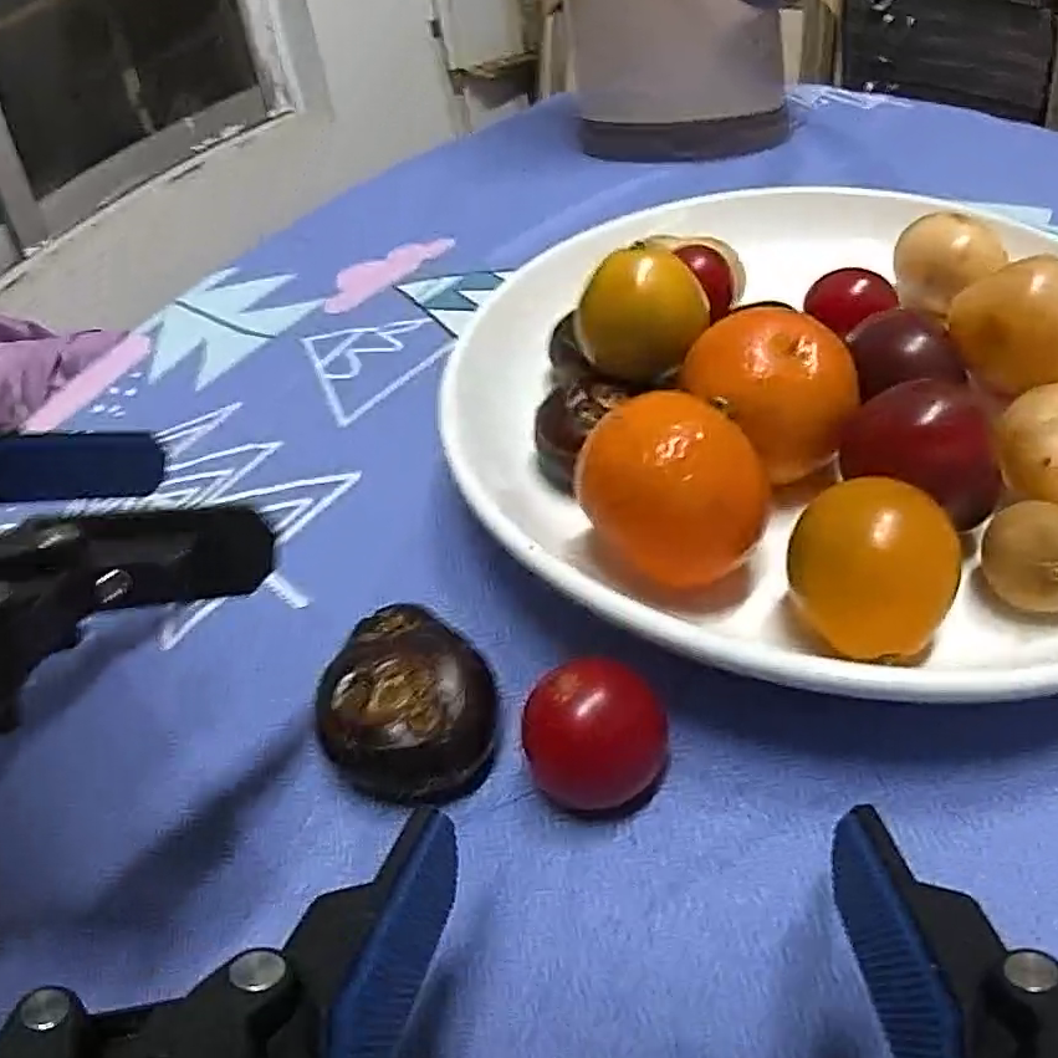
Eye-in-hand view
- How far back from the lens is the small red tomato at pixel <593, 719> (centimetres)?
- 14.4 centimetres.
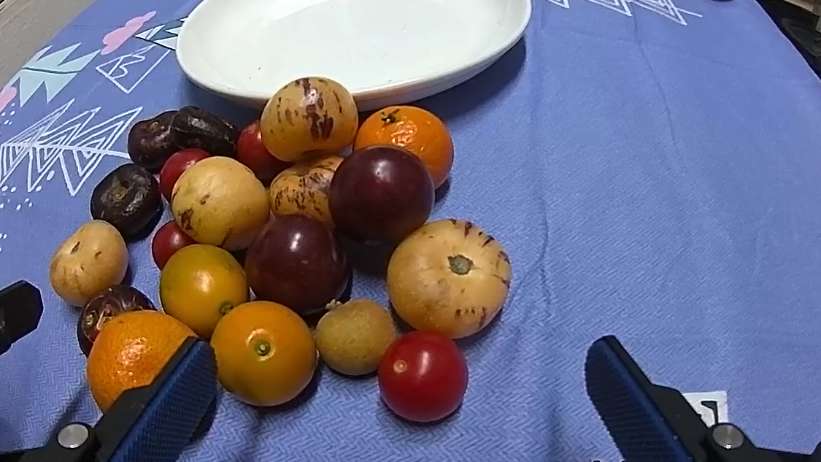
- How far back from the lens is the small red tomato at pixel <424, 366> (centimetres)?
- 13.4 centimetres.
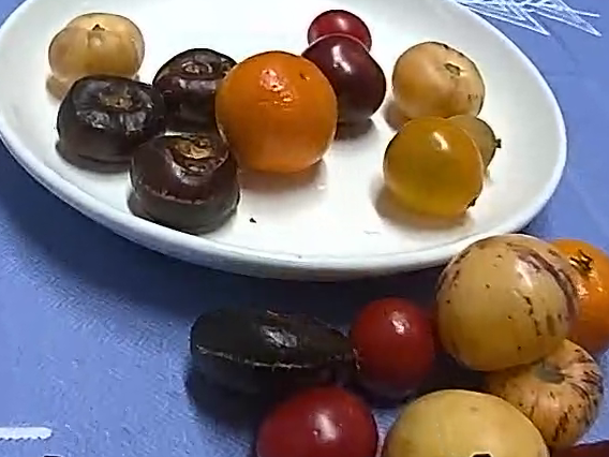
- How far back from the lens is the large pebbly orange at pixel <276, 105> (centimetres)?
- 23.1 centimetres.
